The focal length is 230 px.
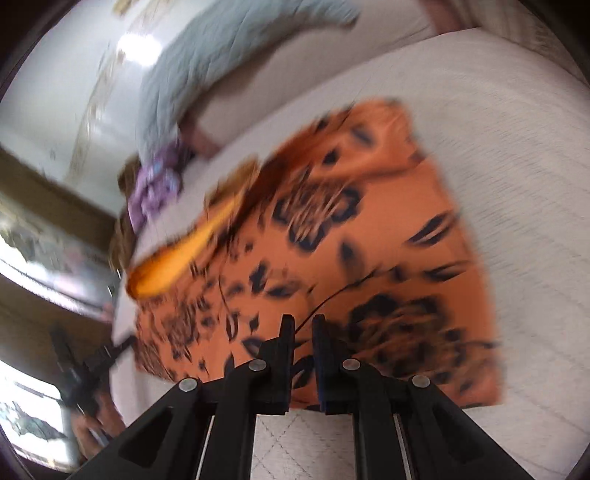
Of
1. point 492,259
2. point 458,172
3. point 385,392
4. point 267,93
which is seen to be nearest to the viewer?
point 385,392

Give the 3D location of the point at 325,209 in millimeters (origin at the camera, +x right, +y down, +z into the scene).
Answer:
(19, -37, 164)

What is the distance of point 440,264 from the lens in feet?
0.352

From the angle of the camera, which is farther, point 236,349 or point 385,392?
point 236,349

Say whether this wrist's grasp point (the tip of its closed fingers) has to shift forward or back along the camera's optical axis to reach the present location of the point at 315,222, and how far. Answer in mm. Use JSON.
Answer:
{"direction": "forward", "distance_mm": 36}

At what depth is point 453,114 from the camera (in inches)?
6.15

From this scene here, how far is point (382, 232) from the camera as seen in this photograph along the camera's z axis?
0.131m

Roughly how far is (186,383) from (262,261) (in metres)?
0.131

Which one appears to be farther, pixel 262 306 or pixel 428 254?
pixel 262 306

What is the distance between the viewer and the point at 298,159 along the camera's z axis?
207mm

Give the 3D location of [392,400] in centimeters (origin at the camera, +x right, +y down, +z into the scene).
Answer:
(3.1, 4.6, 6.0)

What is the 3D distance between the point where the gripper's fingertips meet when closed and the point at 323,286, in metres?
0.028

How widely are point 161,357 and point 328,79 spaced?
0.588 meters

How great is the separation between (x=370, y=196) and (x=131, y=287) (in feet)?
1.198

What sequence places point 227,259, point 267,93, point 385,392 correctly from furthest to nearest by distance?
point 267,93 → point 227,259 → point 385,392

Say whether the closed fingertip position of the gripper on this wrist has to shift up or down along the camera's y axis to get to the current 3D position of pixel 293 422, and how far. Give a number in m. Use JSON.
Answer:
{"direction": "down", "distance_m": 0.089}

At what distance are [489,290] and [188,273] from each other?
0.306m

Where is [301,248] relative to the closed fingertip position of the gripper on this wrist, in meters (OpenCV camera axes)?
(0.000, -0.045, 0.036)

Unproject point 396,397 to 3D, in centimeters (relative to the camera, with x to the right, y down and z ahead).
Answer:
(3.2, 4.6, 6.0)

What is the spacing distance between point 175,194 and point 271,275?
0.491 meters

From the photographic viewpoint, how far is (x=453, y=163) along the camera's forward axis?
0.480 ft

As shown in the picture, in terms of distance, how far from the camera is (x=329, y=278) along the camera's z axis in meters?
0.143

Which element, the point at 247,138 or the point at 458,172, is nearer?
the point at 458,172

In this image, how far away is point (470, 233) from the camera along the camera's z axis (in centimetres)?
12.3

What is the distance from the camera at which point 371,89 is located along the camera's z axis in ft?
0.805

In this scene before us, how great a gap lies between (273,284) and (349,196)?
8.6cm

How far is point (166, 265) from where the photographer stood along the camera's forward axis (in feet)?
0.924
